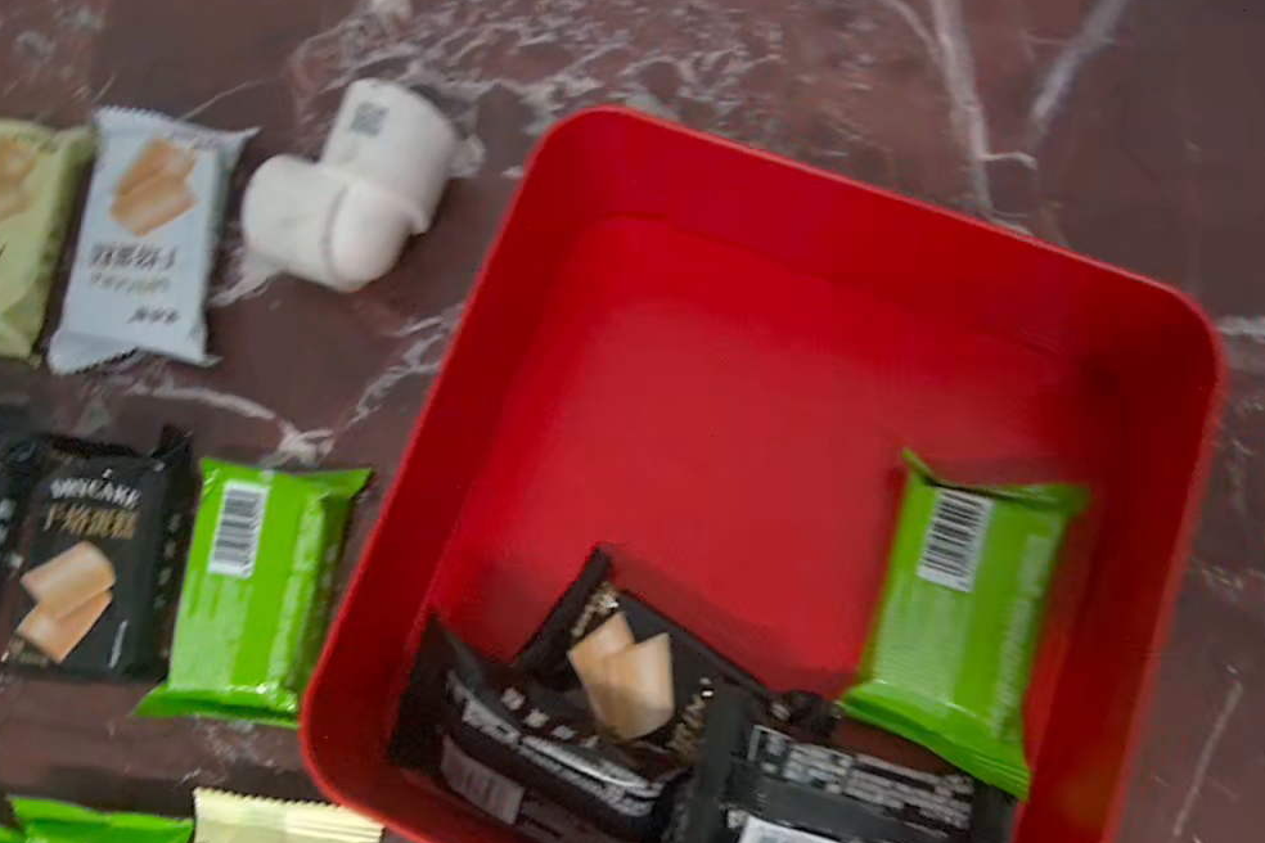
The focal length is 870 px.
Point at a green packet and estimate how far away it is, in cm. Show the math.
Pixel: (971, 620)
Endpoints: (878, 607), (1040, 641)
Size in the image = √((1040 − 878)² + (641 − 607)²) = 166 px
Physical size ≈ 4.5 cm
Depth = focal length × physical size ÷ size in the image = 870 × 4.5 ÷ 166 = 23.6 cm
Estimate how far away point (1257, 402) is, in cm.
26.5
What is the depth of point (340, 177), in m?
0.27
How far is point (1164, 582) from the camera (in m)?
0.20
